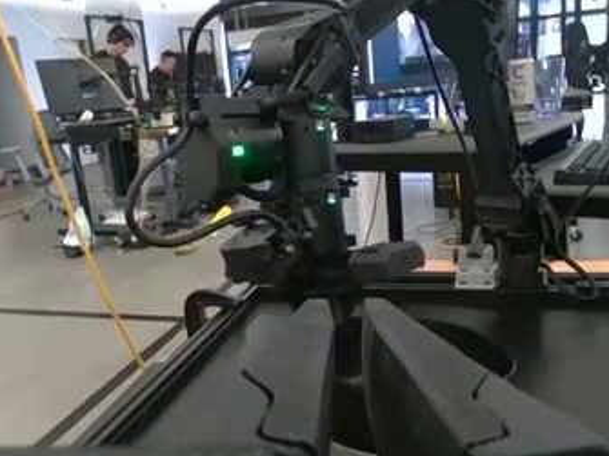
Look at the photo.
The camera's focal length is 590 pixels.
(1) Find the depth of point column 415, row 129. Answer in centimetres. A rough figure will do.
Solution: About 151 centimetres
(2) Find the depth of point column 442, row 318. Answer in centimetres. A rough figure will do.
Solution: About 74 centimetres
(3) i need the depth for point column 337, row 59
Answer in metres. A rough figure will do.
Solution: About 0.45 metres
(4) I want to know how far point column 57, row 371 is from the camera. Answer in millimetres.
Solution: About 2876 millimetres
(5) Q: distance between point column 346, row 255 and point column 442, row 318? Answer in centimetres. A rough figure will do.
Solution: About 32 centimetres
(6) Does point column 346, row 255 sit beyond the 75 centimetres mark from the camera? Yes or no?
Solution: No
